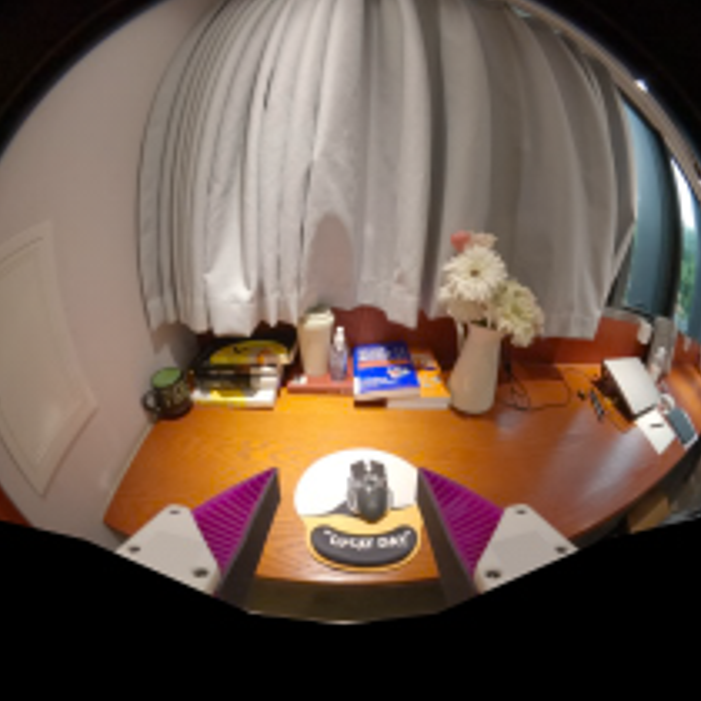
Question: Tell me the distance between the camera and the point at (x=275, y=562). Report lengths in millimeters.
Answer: 334 mm

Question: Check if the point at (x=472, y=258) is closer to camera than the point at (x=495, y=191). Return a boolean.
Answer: True

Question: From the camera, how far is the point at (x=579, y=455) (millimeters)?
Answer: 486 mm

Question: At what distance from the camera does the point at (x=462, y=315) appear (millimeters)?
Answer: 541 mm

